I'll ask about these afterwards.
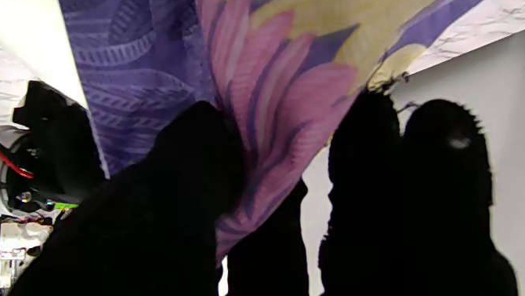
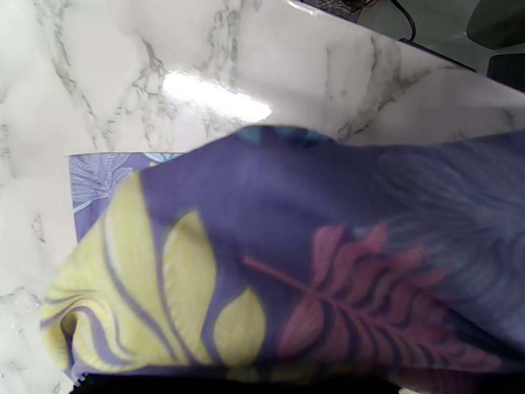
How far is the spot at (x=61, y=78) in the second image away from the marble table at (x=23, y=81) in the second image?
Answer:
~26 millimetres.
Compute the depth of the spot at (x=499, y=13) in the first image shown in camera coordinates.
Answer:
~450 millimetres.
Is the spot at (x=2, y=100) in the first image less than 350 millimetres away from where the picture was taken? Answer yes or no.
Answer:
No.
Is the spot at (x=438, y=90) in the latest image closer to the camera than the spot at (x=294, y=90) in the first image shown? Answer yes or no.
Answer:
No.
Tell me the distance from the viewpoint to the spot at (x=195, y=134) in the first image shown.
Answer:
~95 millimetres.
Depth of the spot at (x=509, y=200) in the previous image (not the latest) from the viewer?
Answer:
~499 millimetres.
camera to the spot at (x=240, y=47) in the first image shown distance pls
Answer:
~94 millimetres.
